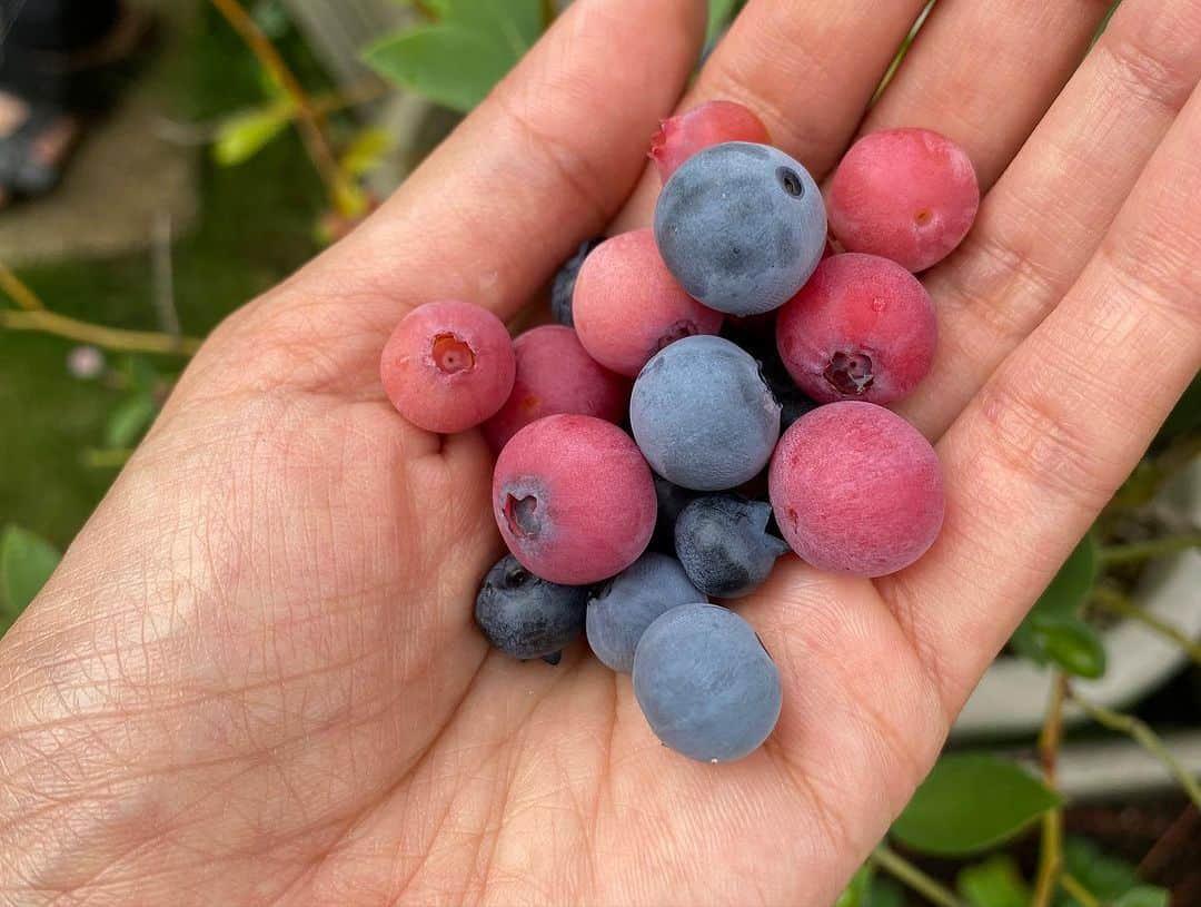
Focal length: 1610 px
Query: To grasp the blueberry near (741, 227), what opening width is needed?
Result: Around 1.9 cm across.
